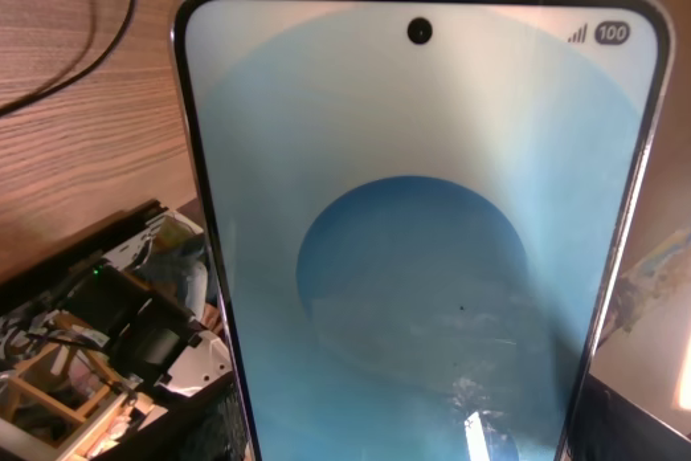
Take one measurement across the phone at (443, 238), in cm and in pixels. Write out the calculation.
Real size ≈ 7.2 cm
Opposite edges: (209, 238), (624, 238)
Size in the image = 624 − 209 = 415 px
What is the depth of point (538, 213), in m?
0.072
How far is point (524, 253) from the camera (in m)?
0.076
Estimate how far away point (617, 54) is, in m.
0.062
